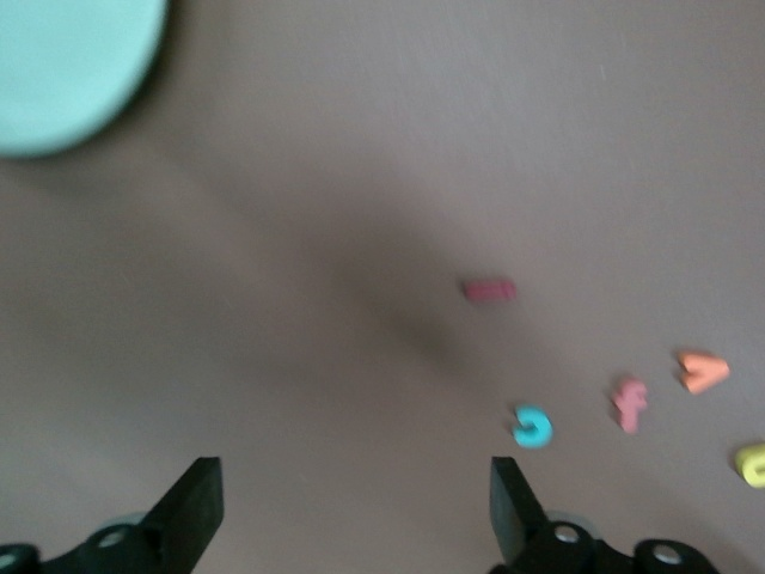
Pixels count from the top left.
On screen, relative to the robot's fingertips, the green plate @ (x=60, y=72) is higher.
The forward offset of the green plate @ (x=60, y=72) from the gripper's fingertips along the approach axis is 10 cm.
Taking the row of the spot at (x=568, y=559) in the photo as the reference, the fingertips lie above it.
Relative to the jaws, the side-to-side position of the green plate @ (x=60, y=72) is 16 cm left.
